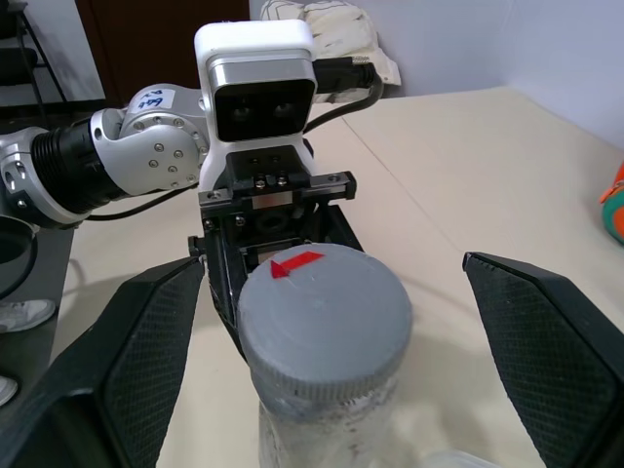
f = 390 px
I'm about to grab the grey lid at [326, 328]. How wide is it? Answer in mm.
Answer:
Around 44 millimeters across.
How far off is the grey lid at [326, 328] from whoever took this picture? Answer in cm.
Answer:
Depth: 9.5 centimeters.
